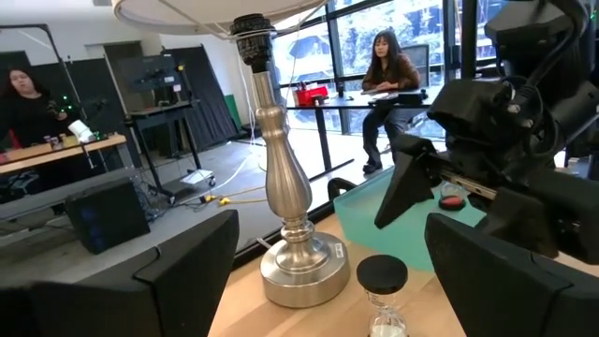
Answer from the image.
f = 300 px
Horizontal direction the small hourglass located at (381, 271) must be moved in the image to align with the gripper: left.
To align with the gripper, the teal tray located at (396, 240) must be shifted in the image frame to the left.
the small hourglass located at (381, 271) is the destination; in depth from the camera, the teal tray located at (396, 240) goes closer
